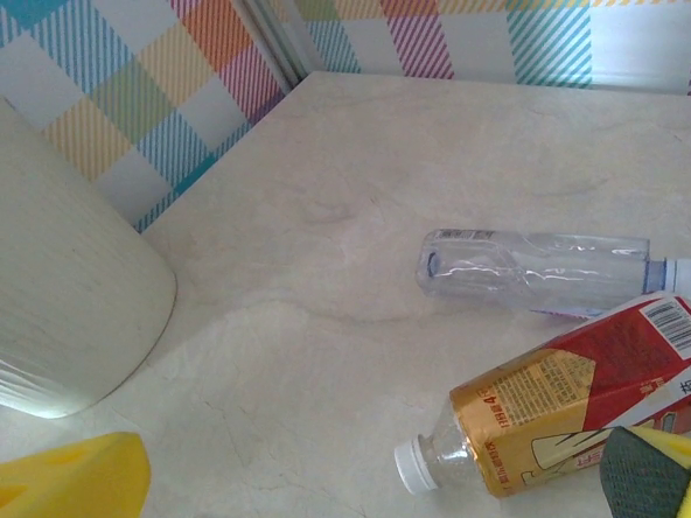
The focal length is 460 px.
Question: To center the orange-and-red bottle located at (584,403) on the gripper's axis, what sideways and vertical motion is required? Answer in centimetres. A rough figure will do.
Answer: right 11 centimeters and down 8 centimeters

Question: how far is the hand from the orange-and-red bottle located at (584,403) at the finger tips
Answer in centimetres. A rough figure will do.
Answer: approx 18 centimeters

